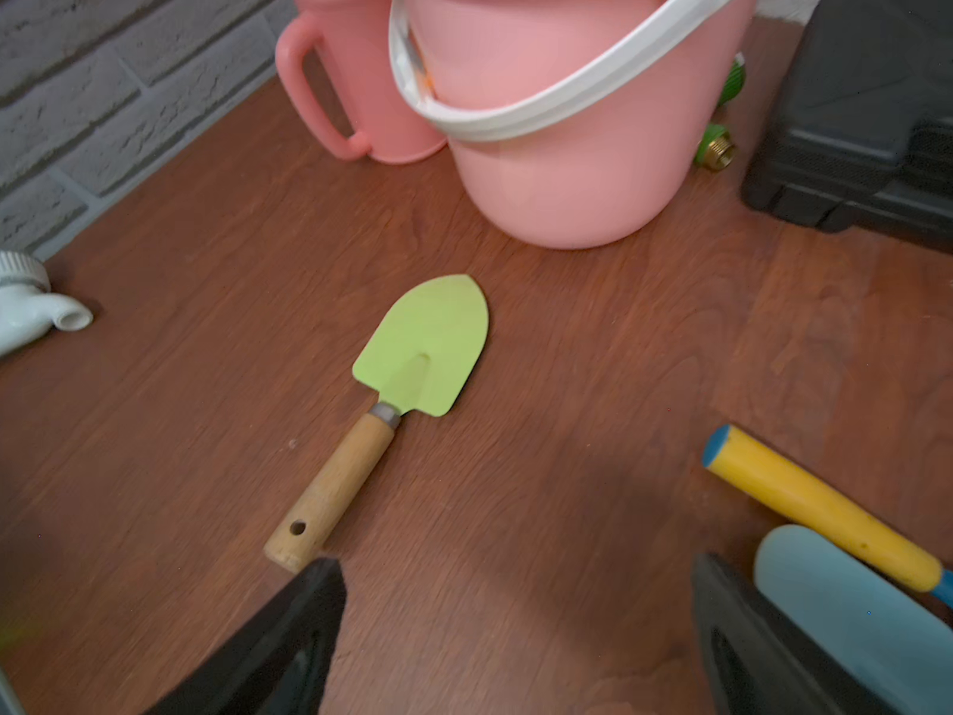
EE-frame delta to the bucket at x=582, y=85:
23 millimeters to the right, then 106 millimeters up, then 125 millimeters forward.
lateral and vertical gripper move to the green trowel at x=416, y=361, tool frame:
72 millimeters to the left, then 36 millimeters down.
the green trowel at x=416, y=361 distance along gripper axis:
173 millimeters.
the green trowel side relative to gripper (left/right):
Left.
